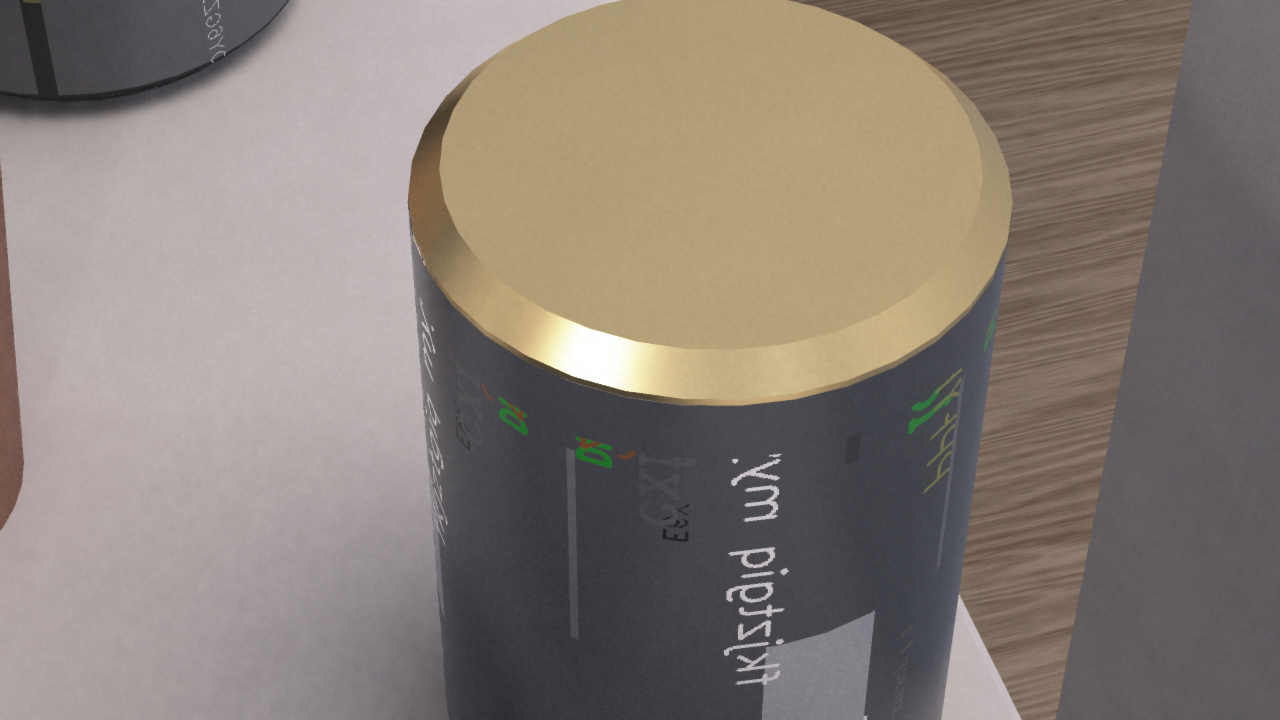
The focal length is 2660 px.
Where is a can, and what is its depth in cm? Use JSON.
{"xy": [704, 365], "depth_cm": 30.1}
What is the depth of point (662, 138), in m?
0.326
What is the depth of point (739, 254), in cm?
31.2
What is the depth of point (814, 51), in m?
0.338
